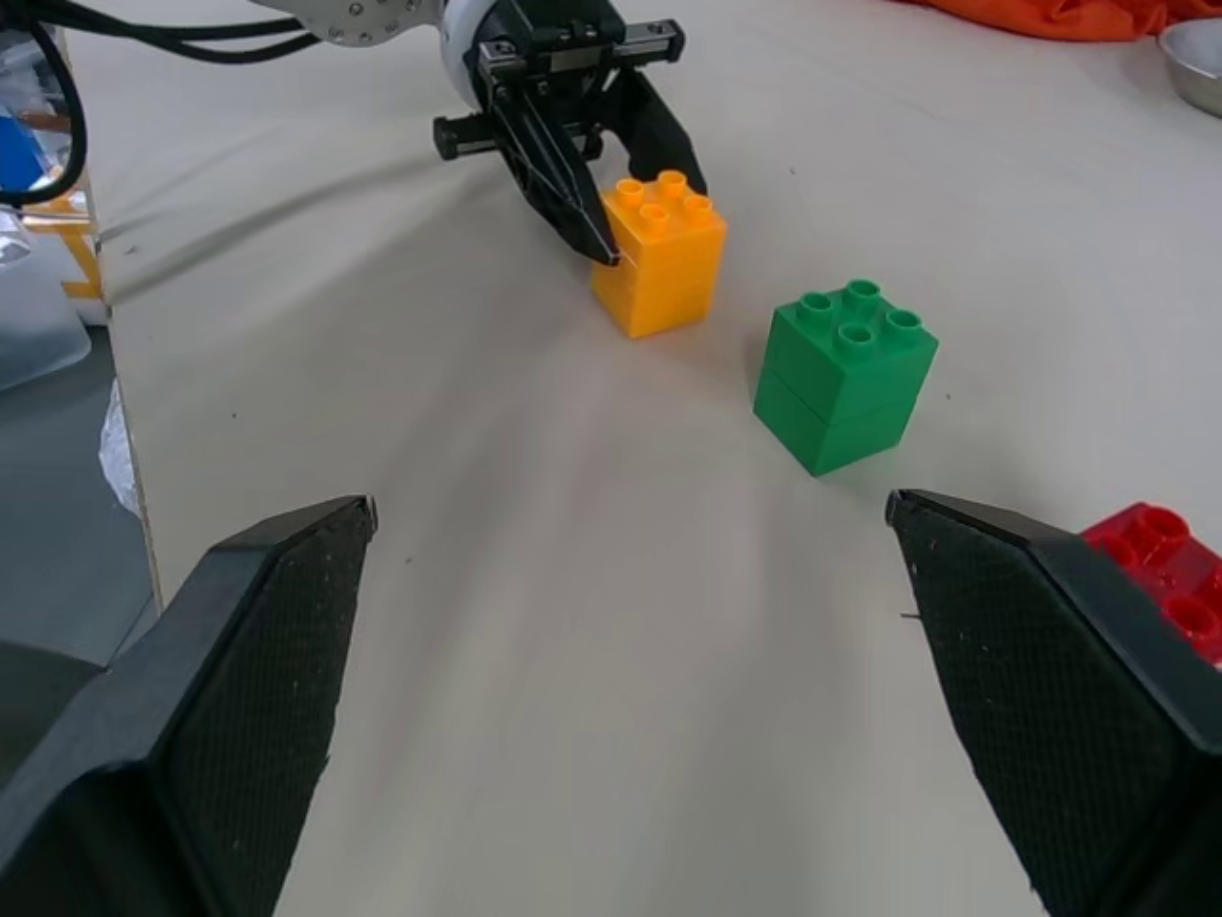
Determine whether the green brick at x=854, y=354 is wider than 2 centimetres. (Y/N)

Y

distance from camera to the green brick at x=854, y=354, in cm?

19.1

